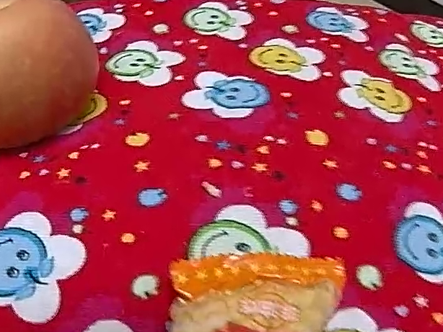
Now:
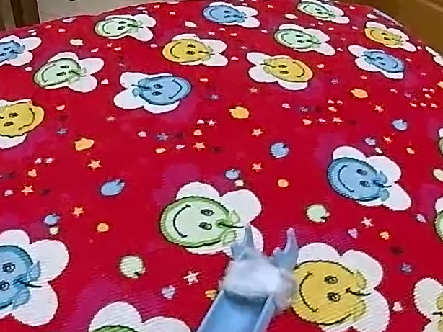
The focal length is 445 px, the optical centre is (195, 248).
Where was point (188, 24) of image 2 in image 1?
out of view
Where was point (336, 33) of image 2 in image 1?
out of view
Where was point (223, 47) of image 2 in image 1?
out of view
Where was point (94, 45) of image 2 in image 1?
[418, 43]
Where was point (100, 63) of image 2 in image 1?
[433, 63]
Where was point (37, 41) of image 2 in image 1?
[360, 20]
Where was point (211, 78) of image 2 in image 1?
out of view
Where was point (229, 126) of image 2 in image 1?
out of view
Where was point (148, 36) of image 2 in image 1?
out of view
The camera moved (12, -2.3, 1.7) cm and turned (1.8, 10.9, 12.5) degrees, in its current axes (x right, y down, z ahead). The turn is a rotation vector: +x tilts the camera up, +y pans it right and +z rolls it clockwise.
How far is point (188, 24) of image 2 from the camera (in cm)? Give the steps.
Match in image 1: out of view, so can't triangulate
Depth: about 25.5 cm
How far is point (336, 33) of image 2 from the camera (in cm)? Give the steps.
Match in image 1: out of view, so can't triangulate
Depth: about 26.3 cm
